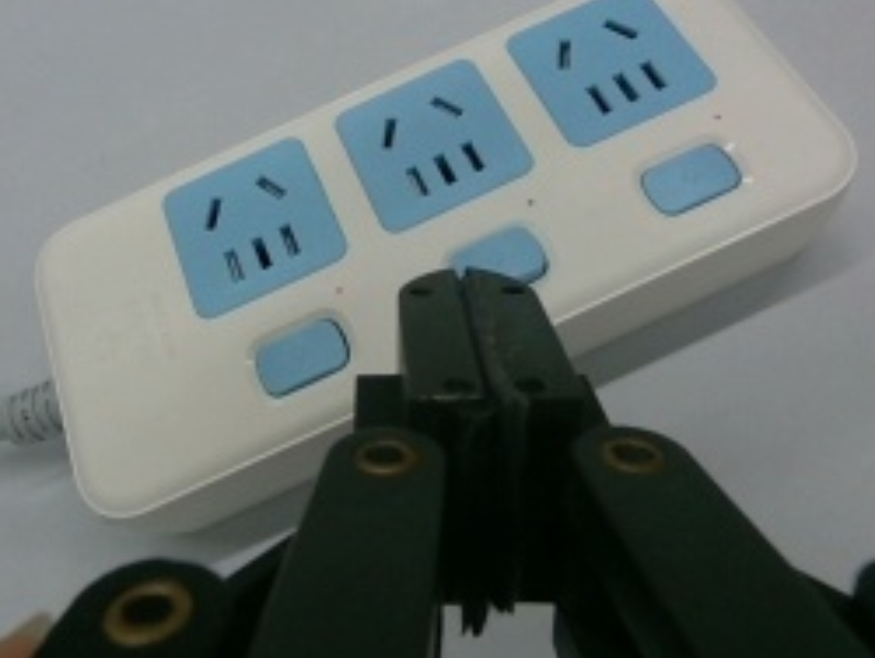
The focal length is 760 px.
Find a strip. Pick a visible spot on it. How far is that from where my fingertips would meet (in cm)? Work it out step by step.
Where the fingertips would meet: pixel (464, 331), depth ~ 11.4 cm
Strip: pixel (635, 236), depth ~ 14.7 cm
Forward = object depth - fingertip depth = 14.7 - 11.4 = 3.3 cm
Right of the fingertips ~ 3.6 cm
Down from the fingertips ~ -1.6 cm
Distance = sqrt(forward**2 + right**2 + down**2) = sqrt(3.3**2 + 3.6**2 + (-1.6)**2) = 5.1 cm
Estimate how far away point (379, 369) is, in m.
0.145
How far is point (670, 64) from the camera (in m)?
0.162
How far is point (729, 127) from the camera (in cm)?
15.3
